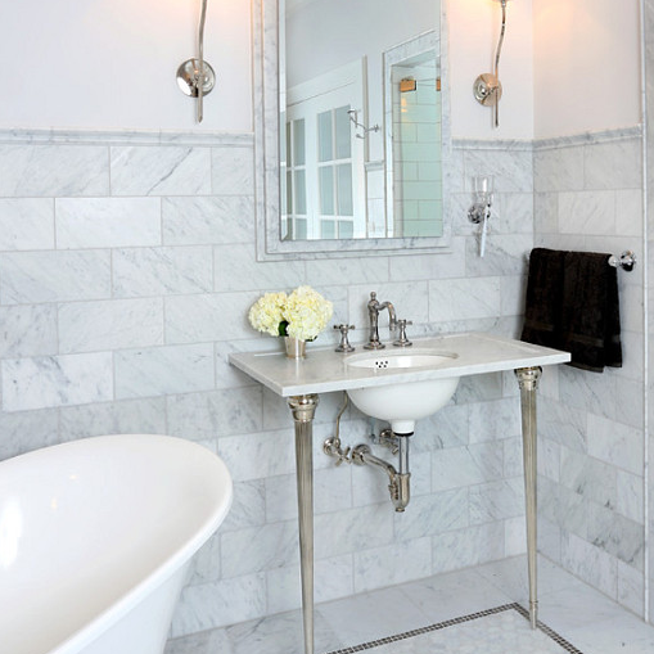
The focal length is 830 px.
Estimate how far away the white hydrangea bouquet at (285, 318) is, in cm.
265.6
